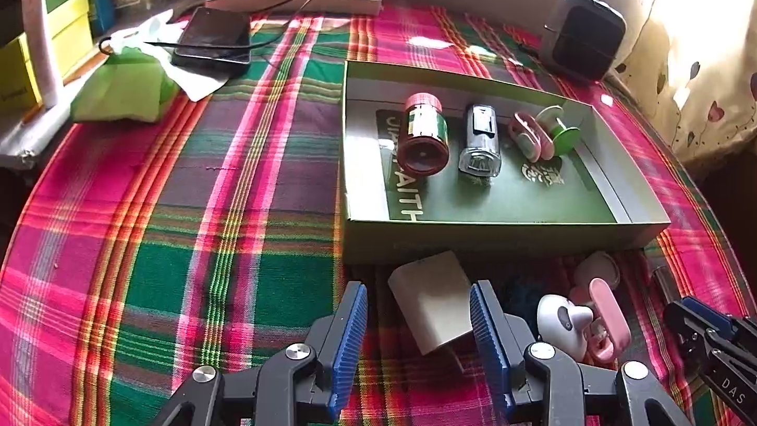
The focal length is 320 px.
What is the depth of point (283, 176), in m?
0.18
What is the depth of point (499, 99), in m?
0.26
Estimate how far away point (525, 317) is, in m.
0.15
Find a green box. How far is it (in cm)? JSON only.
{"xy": [501, 231], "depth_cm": 14.9}
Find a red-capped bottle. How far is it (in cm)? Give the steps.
Position in the image: (424, 137)
Edge pixels: (399, 136), (447, 132)
Size in the image = sqrt((447 - 399)**2 + (136 - 132)**2) = 48 px
Physical size ~ 2.9 cm
Distance = focal length * physical size / size in the image = 320 * 2.9 / 48 = 19.3 cm
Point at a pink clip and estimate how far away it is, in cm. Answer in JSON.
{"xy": [529, 137], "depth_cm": 23.9}
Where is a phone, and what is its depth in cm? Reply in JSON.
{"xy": [214, 40], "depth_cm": 22.8}
